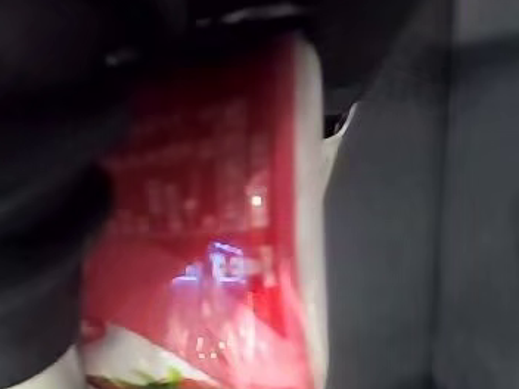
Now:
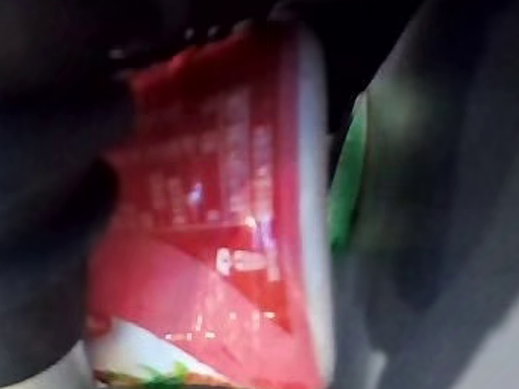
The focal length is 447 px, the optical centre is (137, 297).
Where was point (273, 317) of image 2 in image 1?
moved
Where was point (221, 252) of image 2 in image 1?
moved
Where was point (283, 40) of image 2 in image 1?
on the gripper
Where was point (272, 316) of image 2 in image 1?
moved
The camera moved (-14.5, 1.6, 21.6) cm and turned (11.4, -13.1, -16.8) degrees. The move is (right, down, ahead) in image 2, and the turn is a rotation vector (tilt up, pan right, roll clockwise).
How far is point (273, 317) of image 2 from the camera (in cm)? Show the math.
Same point in image 1: it moved, so can't triangulate
Depth by eye ≈ 8.0 cm
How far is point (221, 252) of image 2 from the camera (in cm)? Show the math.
Same point in image 1: it moved, so can't triangulate
Depth by eye ≈ 7.9 cm
